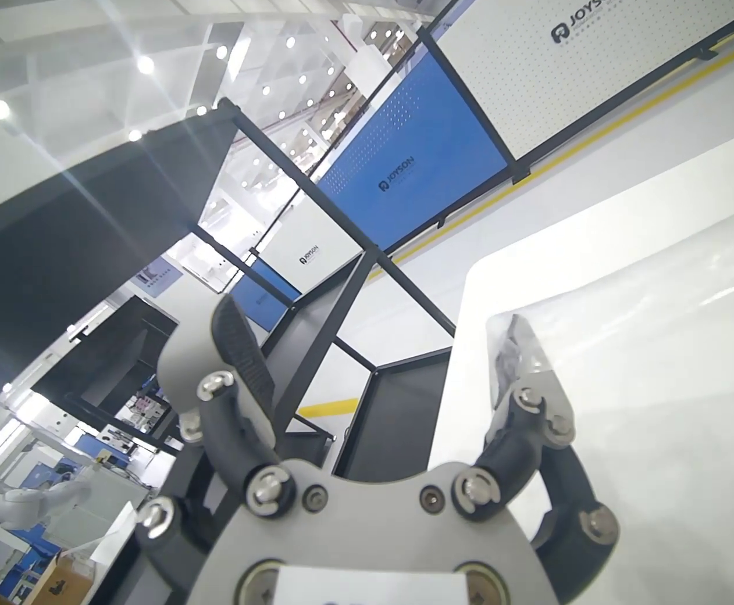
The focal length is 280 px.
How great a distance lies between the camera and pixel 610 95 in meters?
1.50

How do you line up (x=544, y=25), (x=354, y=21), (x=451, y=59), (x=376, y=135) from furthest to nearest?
(x=354, y=21) → (x=376, y=135) → (x=451, y=59) → (x=544, y=25)

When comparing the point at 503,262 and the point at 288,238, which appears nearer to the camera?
the point at 503,262

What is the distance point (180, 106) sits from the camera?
369.6 centimetres

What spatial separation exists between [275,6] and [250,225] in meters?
2.86

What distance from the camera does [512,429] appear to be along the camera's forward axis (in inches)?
2.95

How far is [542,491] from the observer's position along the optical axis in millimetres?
182

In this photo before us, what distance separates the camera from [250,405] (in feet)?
0.29

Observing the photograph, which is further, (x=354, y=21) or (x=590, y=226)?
(x=354, y=21)

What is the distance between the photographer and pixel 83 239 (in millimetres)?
338

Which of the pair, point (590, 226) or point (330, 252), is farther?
point (330, 252)

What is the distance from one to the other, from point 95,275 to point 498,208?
2.09 m

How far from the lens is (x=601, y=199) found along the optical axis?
1.22 m

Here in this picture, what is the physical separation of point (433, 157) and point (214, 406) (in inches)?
93.74

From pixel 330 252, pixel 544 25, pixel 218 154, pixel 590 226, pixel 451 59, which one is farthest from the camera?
pixel 330 252

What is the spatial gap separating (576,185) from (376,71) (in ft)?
12.19

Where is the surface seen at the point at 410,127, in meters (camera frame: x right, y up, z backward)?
(0.317, 1.274, -1.985)

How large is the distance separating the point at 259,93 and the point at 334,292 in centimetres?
526.5

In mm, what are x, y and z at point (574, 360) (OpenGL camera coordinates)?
(175, -49, -225)

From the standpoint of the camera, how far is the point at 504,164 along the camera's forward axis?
1.98 m

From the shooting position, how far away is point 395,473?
22.93 inches

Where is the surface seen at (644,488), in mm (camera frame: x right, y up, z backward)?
(161, -109, -141)

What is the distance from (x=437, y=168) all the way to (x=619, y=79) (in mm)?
1203
